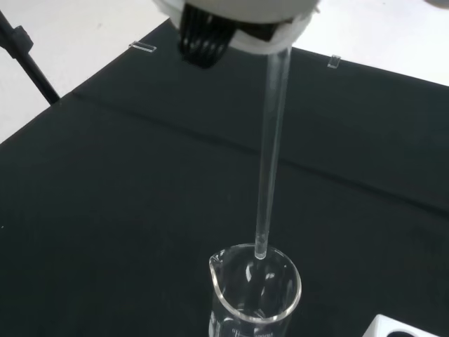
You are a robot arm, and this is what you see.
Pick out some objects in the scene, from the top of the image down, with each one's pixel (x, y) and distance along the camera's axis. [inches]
- black tripod leg: [8, 39], 23.8 in
- clear plastic clip: [149, 48], 30.9 in
- clear plastic clip: [334, 61], 31.8 in
- glass beaker: [253, 297], 14.9 in

